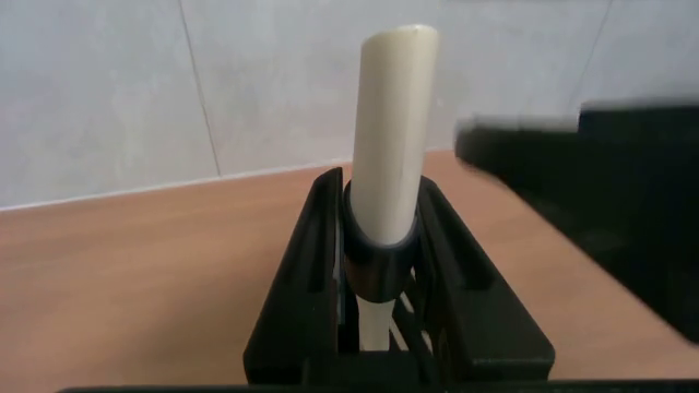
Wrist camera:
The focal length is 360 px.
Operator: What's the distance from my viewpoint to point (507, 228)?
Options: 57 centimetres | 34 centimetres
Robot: 57 centimetres
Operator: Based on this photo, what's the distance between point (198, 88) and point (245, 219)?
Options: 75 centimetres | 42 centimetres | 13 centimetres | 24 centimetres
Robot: 24 centimetres
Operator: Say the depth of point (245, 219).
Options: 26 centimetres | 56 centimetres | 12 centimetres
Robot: 56 centimetres
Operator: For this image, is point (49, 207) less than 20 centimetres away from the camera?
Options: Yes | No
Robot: No
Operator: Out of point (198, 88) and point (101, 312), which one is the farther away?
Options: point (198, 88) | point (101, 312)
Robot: point (198, 88)
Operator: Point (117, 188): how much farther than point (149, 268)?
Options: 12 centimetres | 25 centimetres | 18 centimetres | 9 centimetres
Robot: 18 centimetres
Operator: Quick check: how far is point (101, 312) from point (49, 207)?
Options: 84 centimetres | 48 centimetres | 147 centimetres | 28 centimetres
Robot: 28 centimetres
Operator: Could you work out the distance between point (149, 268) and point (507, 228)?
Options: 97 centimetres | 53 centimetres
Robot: 53 centimetres
